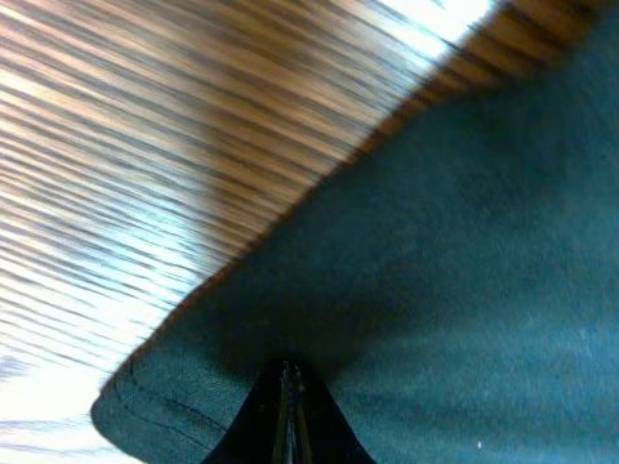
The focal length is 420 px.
[INFO] the stitched hem @ (x=155, y=395) camera range: 3.9 inches
[INFO] camera proximity the point at (x=613, y=195) vs the point at (x=525, y=400): the point at (x=613, y=195)
[INFO] the black T-shirt @ (x=485, y=259) distance from viewpoint: 3.3 inches
